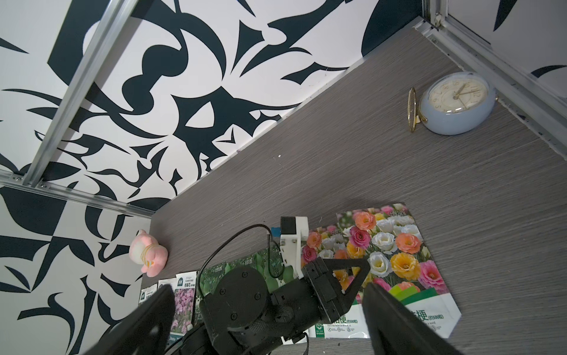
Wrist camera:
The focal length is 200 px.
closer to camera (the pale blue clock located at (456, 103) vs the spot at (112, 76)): pale blue clock located at (456, 103)
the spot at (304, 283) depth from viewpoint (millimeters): 263
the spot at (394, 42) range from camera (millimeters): 462
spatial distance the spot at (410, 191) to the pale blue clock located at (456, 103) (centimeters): 13.9
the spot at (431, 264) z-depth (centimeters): 29.1
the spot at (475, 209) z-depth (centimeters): 28.3
